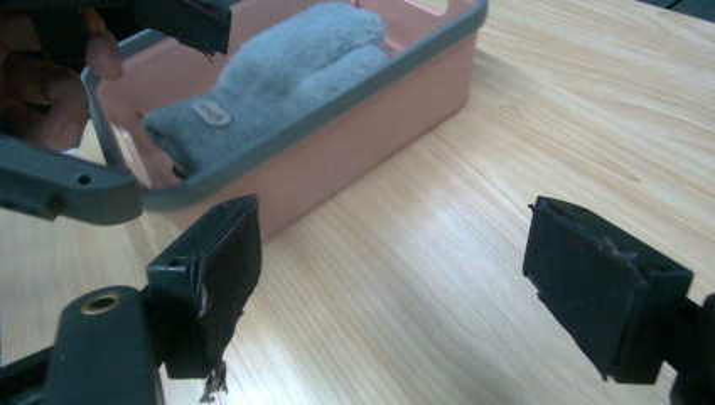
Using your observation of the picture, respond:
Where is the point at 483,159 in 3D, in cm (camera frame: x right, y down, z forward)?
(9.4, -3.2, 27.3)

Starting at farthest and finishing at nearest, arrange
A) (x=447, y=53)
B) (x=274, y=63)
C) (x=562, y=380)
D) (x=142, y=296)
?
(x=274, y=63)
(x=447, y=53)
(x=562, y=380)
(x=142, y=296)

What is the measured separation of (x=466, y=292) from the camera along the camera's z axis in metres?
0.219

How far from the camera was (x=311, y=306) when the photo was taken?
0.231 meters

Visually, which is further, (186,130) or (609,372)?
(186,130)

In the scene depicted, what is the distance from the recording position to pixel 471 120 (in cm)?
29.7

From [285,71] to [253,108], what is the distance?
38 mm

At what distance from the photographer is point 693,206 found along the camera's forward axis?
0.225 meters

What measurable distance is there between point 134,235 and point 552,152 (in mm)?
324

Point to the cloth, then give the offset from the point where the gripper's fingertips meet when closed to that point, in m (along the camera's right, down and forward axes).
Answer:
[287, 68], offset (-0.059, -0.103, 0.152)

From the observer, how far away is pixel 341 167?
259 millimetres

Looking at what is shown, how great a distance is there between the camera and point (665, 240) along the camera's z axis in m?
0.216

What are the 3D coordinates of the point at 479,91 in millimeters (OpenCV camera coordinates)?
(106, -95, 315)

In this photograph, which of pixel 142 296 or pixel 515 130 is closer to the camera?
pixel 142 296

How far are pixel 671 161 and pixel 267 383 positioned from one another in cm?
29.7

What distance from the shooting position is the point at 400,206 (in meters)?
0.262

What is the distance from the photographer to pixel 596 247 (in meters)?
0.073

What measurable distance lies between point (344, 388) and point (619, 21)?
1.291 ft
